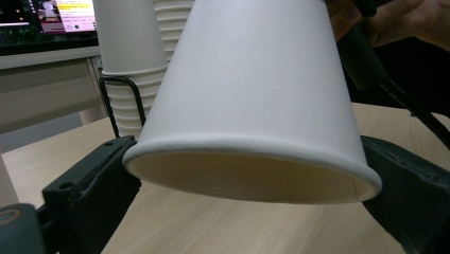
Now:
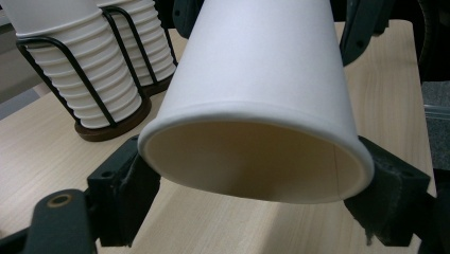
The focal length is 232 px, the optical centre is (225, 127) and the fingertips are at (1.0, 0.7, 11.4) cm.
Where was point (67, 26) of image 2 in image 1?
[143, 72]
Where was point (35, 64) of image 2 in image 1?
[106, 96]
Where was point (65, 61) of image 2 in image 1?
[131, 99]
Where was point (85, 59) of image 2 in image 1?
[148, 100]
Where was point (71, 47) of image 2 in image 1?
[141, 88]
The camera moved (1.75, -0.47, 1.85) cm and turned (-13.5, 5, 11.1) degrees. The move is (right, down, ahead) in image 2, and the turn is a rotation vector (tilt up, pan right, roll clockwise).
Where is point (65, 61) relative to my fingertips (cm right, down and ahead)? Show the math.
Same point in image 1: (131, 99)
Lens distortion: small, but the parallax is too slight for a reliable depth
Depth ~ 23.3 cm
Right of the camera ~ -16.3 cm
Down from the camera ~ -6.7 cm
Offset = (right, down, depth) - fingertips = (-16.3, -6.7, 23.3) - (1.0, 0.7, 11.4) = (-17.3, -7.4, 11.9) cm
Between the fingers? no
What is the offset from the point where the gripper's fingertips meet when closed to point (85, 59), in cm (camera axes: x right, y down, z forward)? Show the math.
Same point in image 1: (148, 100)
Lens distortion: small, but the parallax is too slight for a reliable depth
Depth ~ 23.9 cm
Right of the camera ~ -14.6 cm
Down from the camera ~ -7.1 cm
Offset = (right, down, depth) - fingertips = (-14.6, -7.1, 23.9) - (1.0, 0.7, 11.4) = (-15.6, -7.8, 12.5) cm
Between the fingers? no
